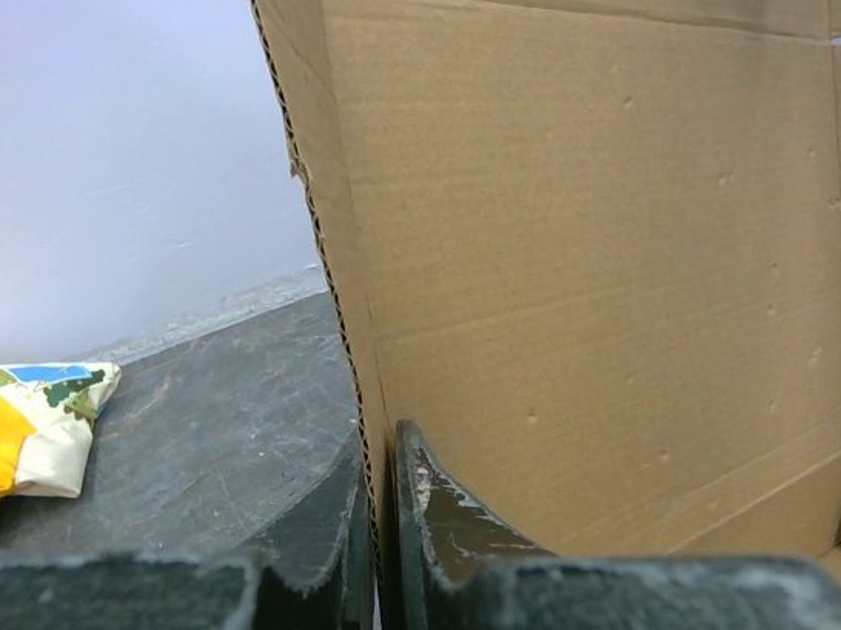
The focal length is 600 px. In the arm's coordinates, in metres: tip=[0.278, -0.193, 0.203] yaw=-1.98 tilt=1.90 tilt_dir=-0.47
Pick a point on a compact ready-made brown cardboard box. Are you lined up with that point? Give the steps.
Compact ready-made brown cardboard box: pixel (590, 201)
Where the gripper would land if lowered vertically: (380, 435)
Gap right in the image ≈ 0.072 m
Gap up in the image ≈ 0.068 m
Image right, in the arm's axes = (cos(yaw), sin(yaw)) = (cos(-1.98), sin(-1.98)) = (-0.398, -0.917)
Image up, in the arm's axes = (-sin(yaw), cos(yaw)) = (0.917, -0.398)
Move = gap right × image right + gap up × image up = 0.072 × (-0.398, -0.917) + 0.068 × (0.917, -0.398) = (0.034, -0.093) m
Target = tip + move = (0.278, -0.193) + (0.034, -0.093) = (0.312, -0.286) m
Distance to move = √(0.034² + (-0.093)²) = 0.099 m
Lined up (within 0.02 m)? 0.099 ≥ 0.02, so no
